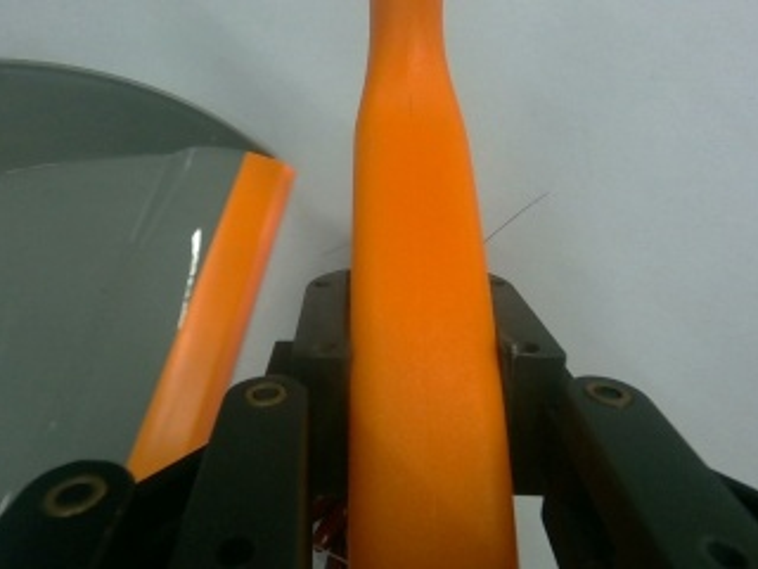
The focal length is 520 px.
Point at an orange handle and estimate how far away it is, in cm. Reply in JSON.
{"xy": [432, 503], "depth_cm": 6.8}
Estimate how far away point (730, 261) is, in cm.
16.0
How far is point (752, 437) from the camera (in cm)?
13.8
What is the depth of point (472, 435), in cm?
7.2
